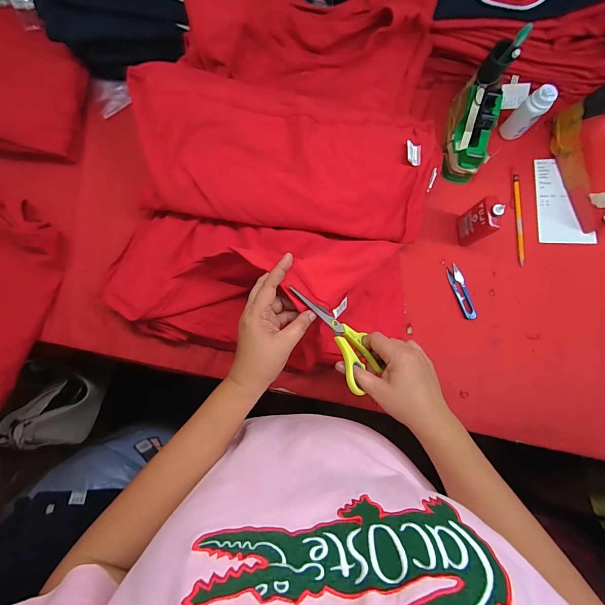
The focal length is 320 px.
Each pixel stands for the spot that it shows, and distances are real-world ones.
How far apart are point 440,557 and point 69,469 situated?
36.39 inches

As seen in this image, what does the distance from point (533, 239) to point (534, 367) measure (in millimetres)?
239

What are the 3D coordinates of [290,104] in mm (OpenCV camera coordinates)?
(-19, -306, 490)

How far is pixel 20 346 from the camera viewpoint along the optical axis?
1.810ft

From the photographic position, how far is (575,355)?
58.2 cm

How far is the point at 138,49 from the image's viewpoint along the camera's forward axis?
58.2 centimetres

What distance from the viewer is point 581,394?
0.575 m

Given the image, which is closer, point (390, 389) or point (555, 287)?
point (390, 389)

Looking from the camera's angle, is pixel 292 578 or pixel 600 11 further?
pixel 600 11

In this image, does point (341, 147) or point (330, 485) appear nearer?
point (330, 485)

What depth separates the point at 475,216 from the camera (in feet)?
1.766

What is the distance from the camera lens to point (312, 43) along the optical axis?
0.550 metres

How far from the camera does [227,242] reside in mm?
552

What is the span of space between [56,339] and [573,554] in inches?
57.74

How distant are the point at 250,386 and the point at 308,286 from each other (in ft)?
0.477

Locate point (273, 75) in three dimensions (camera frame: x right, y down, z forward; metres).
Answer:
(-0.053, -0.412, 0.575)

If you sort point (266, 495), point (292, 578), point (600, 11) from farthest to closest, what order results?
point (600, 11)
point (266, 495)
point (292, 578)

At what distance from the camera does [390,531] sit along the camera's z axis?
0.229 metres

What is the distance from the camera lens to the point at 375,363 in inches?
17.74

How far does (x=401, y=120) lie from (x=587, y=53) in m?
0.361

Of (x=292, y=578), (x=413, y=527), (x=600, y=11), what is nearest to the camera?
(x=292, y=578)

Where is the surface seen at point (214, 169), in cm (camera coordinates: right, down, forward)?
(-13.9, -21.1, 50.3)

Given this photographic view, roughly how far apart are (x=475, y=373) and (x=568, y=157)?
1.457 feet
